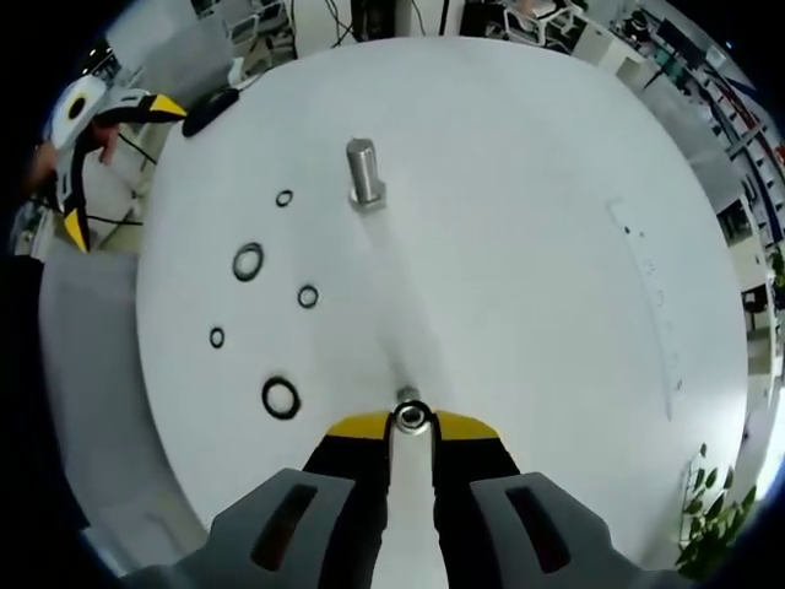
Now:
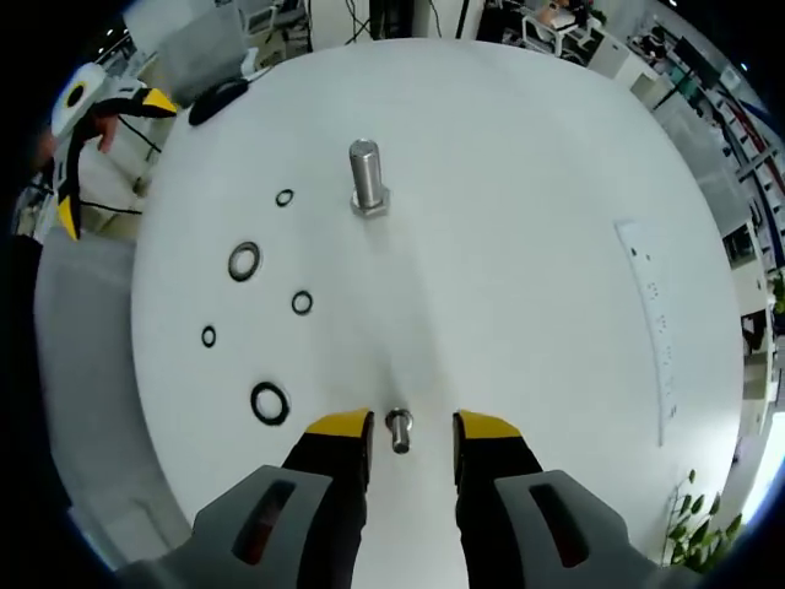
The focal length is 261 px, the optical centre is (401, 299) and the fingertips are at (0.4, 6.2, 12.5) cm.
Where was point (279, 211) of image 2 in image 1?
[279, 211]
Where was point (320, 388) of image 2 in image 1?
[329, 381]
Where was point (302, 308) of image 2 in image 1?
[309, 302]
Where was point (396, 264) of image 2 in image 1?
[396, 255]
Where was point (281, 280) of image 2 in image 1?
[285, 277]
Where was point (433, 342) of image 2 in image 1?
[436, 331]
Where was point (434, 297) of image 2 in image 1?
[434, 285]
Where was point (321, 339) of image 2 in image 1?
[327, 331]
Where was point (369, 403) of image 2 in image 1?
[378, 394]
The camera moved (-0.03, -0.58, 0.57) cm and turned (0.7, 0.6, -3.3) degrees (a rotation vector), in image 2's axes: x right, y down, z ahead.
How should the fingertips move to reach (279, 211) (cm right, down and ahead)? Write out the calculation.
In image 1: (279, 211)
Lens distortion: too large to triangulate
Depth by eye ≈ 20.1 cm
Right of the camera ≈ -10.8 cm
Down from the camera ≈ -7.7 cm
From the fingertips = (right, down, depth) - fingertips = (-10.8, -7.7, 20.1) - (0.4, 6.2, 12.5) = (-11.2, -13.9, 7.6) cm
Between the fingers? no
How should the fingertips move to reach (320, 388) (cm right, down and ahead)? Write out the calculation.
In image 1: (329, 381)
Lens distortion: too large to triangulate
Depth by eye ≈ 17.3 cm
Right of the camera ≈ -5.8 cm
Down from the camera ≈ 6.3 cm
From the fingertips = (right, down, depth) - fingertips = (-5.8, 6.3, 17.3) - (0.4, 6.2, 12.5) = (-6.2, 0.1, 4.8) cm
Between the fingers? no
